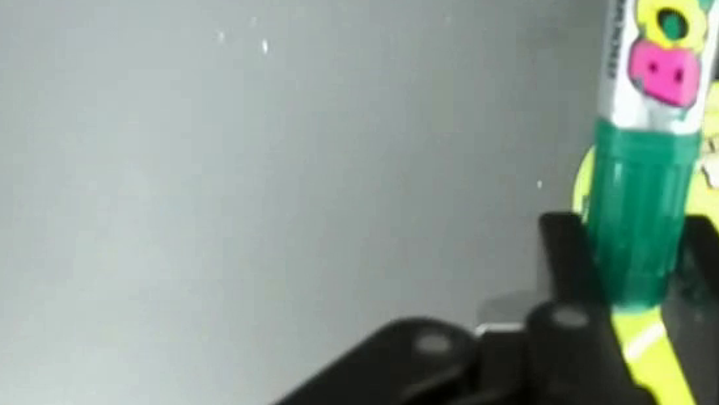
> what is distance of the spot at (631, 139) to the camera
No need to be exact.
That's 14 cm.
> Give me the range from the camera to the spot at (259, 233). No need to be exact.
Estimated at 33 cm.
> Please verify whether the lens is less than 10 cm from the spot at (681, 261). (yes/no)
no
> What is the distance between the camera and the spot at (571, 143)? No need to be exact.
Close to 29 cm.
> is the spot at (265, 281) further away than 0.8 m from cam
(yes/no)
no
